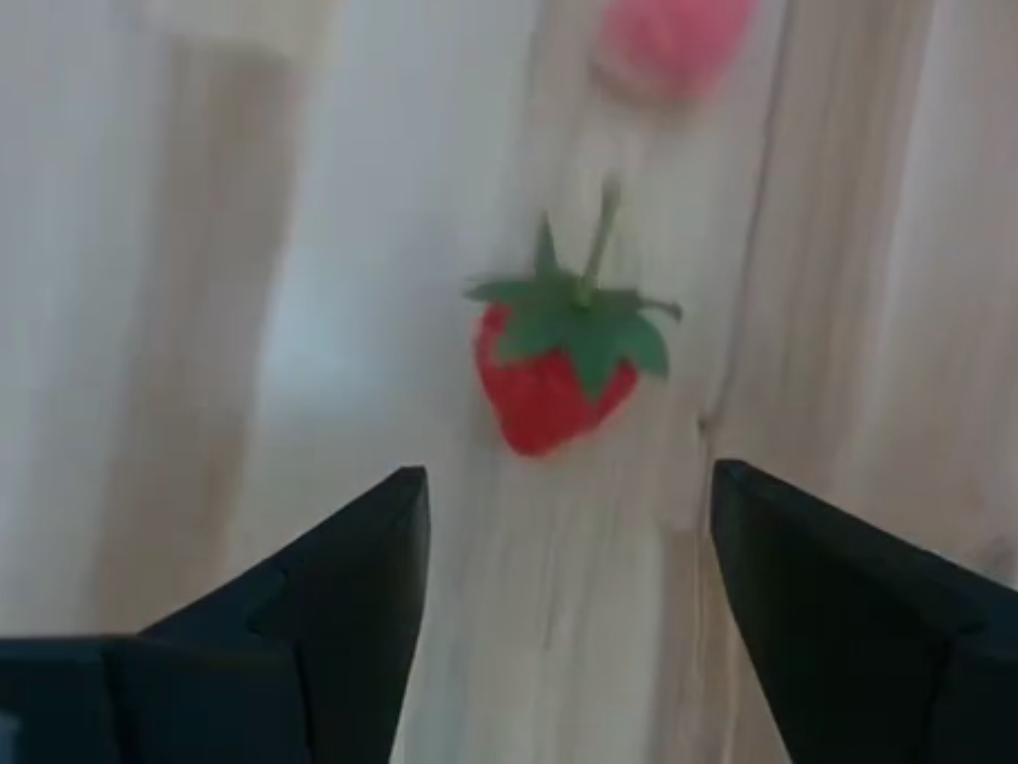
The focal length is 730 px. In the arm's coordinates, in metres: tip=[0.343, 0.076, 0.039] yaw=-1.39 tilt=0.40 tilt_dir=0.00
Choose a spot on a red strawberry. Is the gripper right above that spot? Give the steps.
Red strawberry: at (552, 374)
Spot straight below the gripper: (534, 469)
Offset right in the picture: about 0.001 m
Offset up in the picture: about 0.019 m
Picture right, in the arm's axes = (cos(yaw), sin(yaw)) = (cos(-1.39), sin(-1.39)) = (0.180, -0.984)
Picture up, in the arm's axes = (-sin(yaw), cos(yaw)) = (0.984, 0.180)
Move = offset right * picture right + offset up * picture up = 0.001 * (0.180, -0.984) + 0.019 * (0.984, 0.180) = (0.019, 0.002) m
Goal = tip + move = (0.343, 0.076) + (0.019, 0.002) = (0.362, 0.078) m
Distance to move = sqrt(0.019^2 + 0.002^2) = 0.019 m
Lined up (within 0.02 m)? 0.019 < 0.02, so yes
